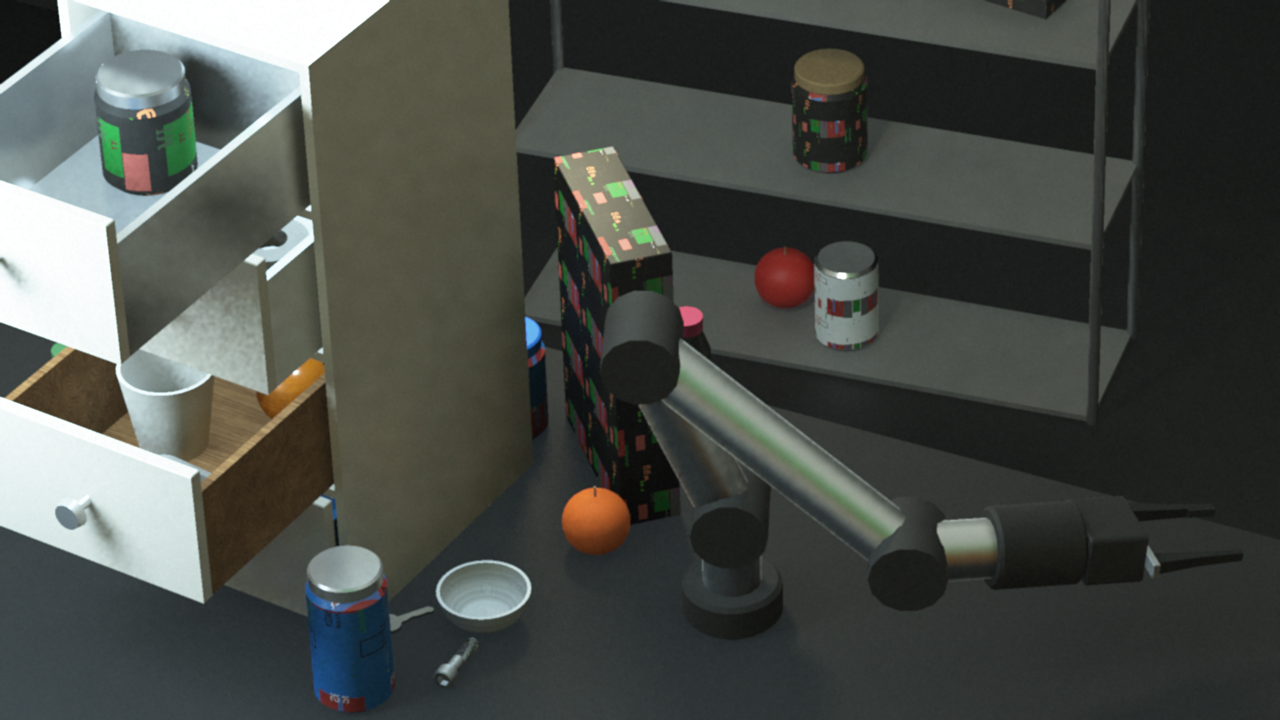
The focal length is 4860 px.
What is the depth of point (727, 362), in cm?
566.1
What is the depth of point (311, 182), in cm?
391.9
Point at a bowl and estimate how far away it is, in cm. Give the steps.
Pixel: (483, 595)
Edge pixels: (437, 597), (529, 597)
Size in the image = 529 - 437 = 92 px
Physical size ≈ 7.9 cm
Distance from the camera = focal length × physical size / size in the image = 4860 × 7.9 / 92 = 417.3 cm
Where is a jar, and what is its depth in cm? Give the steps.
Pixel: (349, 629)
Edge pixels: (309, 632), (389, 625)
Size in the image = √((389 - 309)² + (632 - 625)²) = 80 px
Physical size ≈ 6.8 cm
Distance from the camera = focal length × physical size / size in the image = 4860 × 6.8 / 80 = 413.1 cm
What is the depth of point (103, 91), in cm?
391.3
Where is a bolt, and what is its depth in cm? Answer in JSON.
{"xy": [455, 664], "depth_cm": 412.5}
